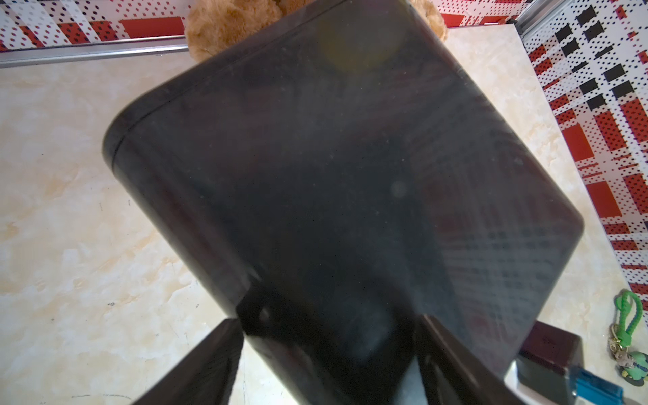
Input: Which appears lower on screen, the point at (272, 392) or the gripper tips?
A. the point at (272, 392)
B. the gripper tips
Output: A
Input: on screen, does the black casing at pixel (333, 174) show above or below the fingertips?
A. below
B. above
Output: B
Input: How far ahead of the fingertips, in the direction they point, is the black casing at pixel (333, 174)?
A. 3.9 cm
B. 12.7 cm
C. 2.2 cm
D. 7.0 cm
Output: A
